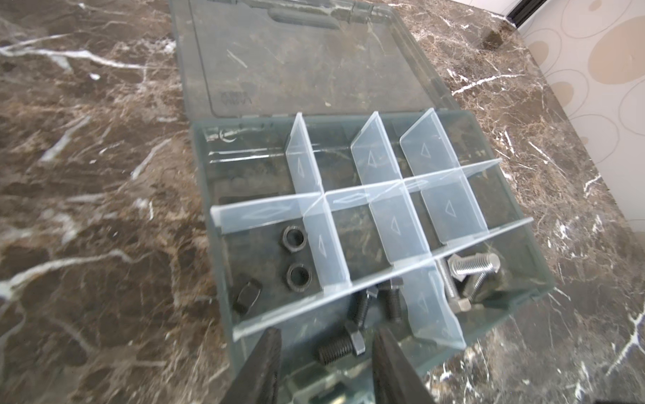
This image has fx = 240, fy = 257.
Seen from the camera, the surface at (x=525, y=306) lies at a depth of 27.7 cm.
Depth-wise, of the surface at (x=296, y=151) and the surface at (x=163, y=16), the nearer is the surface at (x=296, y=151).
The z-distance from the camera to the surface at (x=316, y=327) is 19.3 cm.
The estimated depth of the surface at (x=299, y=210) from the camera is 19.3 cm.
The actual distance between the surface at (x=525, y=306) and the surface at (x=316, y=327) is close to 25.9 cm.
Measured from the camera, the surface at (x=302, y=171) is 19.6 cm away.
